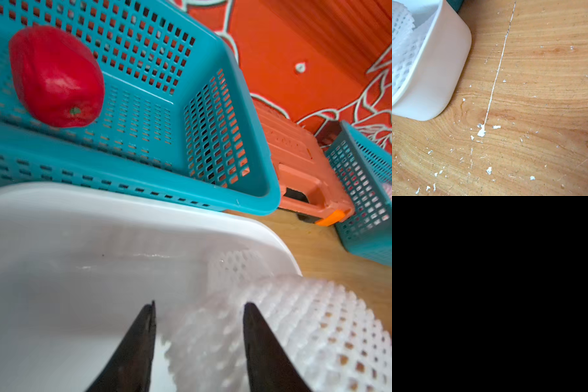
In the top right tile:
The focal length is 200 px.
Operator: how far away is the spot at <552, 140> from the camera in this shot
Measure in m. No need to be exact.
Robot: 0.17
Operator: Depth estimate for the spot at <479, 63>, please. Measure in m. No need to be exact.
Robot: 0.29
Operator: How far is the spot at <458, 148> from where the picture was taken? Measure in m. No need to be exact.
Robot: 0.25
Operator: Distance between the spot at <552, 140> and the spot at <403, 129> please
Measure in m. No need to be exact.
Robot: 0.24
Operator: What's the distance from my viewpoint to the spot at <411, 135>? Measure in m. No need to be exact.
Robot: 0.32
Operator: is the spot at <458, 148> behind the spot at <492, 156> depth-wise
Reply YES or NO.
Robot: YES
